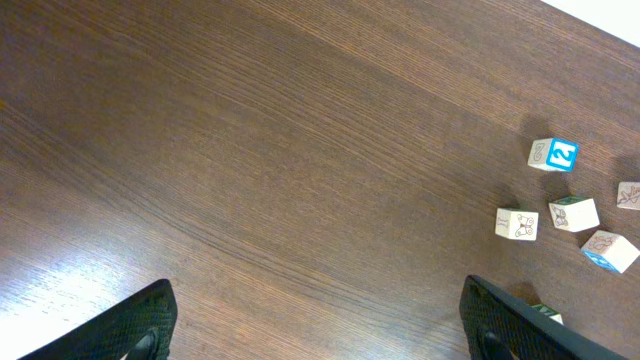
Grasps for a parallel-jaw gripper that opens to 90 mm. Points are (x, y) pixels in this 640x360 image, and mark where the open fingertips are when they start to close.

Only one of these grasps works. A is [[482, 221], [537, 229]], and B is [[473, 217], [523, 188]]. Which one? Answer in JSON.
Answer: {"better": "A", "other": "slips"}

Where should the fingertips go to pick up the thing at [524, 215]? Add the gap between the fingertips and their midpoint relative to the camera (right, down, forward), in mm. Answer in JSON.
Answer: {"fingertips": [[485, 237], [534, 206]], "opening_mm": 66, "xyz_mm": [215, 46, 368]}

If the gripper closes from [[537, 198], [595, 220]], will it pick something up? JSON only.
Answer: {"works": true}

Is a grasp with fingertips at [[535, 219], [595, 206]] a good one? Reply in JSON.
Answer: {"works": true}

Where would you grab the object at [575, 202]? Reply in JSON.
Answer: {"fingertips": [[534, 229], [597, 201]]}

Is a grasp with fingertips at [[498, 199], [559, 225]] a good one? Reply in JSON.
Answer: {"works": false, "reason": "misses"}

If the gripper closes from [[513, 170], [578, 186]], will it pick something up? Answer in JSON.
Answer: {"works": false, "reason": "blocked"}

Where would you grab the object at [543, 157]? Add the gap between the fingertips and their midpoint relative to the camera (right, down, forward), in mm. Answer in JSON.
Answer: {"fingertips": [[511, 156], [572, 177]], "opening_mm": 74, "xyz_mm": [251, -17, 366]}

